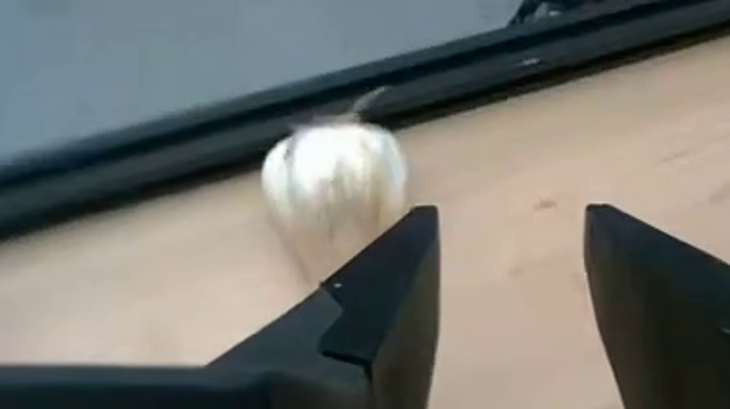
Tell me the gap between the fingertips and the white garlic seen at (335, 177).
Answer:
Looks like 0.077 m.
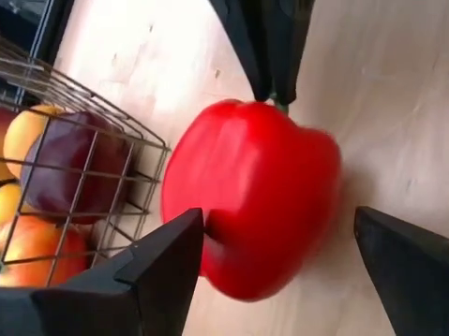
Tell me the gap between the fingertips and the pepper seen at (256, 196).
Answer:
Looks like 0.014 m.
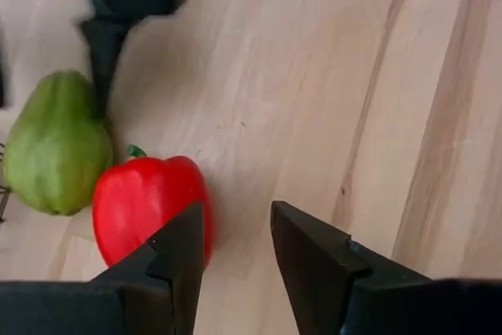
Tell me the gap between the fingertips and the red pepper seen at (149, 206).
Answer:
Looks like 0.076 m.
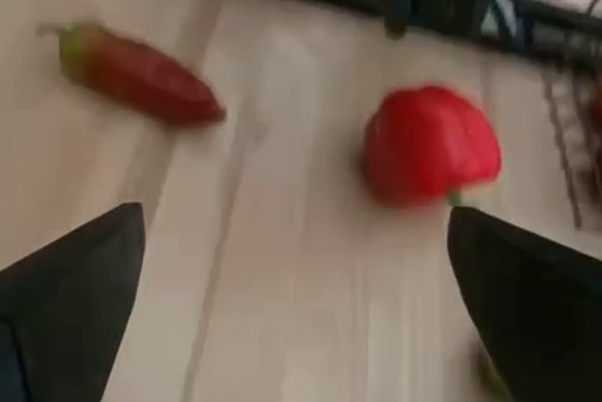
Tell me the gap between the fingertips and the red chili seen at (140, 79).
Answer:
Looks like 0.239 m.
